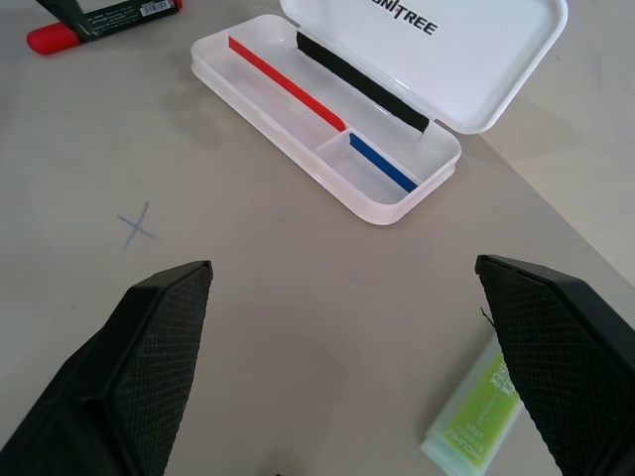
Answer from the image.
Input: How far is the spot at pixel x=509, y=85 from where the picture was taken in mm?
Output: 224
Input: From this vantage point, how far off is the spot at pixel x=461, y=432 in mm?
Output: 168
Input: So how much further back is the spot at pixel x=523, y=18 than the spot at pixel x=135, y=321, then in mm?
Output: 143
Input: What's the distance between the spot at pixel x=509, y=85 and the spot at pixel x=298, y=86 in mm?
Output: 149
Input: How far away from the viewer does the spot at pixel x=127, y=306 sit in mm?
Output: 71
Input: What is the distance between the camera and the spot at pixel x=298, y=86 in mm?
Output: 301
